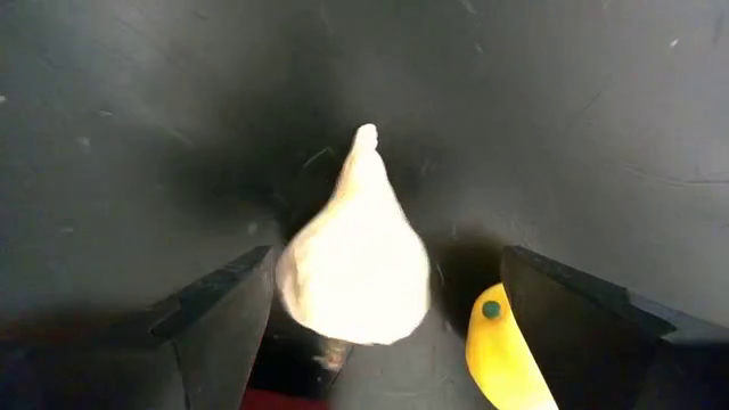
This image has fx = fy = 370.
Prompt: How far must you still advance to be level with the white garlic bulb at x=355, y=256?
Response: 1.3 cm or so.

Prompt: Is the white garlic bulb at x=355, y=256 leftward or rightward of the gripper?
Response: Hmm, left.

